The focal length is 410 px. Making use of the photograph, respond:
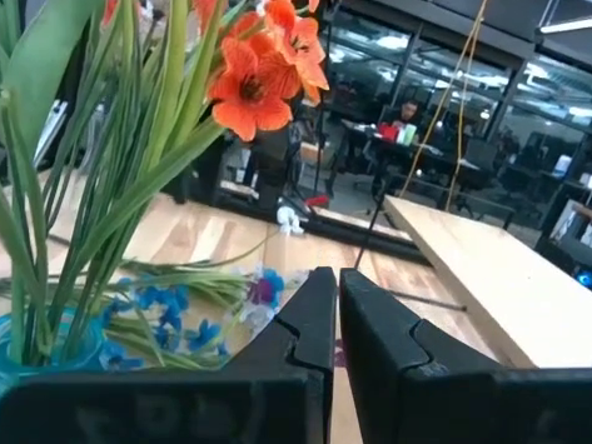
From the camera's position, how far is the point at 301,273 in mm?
595

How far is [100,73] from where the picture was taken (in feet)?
0.578

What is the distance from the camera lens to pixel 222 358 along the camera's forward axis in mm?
377

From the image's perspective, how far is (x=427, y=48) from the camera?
154.37 inches

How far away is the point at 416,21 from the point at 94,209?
4.341 m

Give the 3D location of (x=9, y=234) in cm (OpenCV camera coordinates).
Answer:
(-10.7, 0.5, 15.4)

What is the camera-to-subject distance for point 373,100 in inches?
161.10

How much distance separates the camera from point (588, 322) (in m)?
0.348

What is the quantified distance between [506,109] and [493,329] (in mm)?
4423

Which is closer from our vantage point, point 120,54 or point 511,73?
point 120,54

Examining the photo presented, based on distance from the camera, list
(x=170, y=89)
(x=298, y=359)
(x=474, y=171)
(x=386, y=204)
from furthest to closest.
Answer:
(x=474, y=171)
(x=386, y=204)
(x=170, y=89)
(x=298, y=359)

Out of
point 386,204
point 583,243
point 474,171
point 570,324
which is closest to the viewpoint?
point 570,324

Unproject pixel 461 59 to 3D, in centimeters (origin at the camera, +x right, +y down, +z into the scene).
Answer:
(162.1, -159.7, 392.9)

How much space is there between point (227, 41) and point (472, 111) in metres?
4.452

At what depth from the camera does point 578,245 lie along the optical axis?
327.6 centimetres

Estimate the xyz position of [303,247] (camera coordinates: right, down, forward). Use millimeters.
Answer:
(13, 42, 689)

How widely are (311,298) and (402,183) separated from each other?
3888mm

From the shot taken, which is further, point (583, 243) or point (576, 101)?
point (576, 101)

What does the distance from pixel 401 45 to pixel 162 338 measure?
4.180 metres

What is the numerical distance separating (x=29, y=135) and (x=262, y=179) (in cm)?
60.5

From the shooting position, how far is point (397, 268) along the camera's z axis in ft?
2.391

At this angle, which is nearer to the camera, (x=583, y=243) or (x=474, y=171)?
(x=583, y=243)

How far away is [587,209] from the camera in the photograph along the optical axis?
3153mm
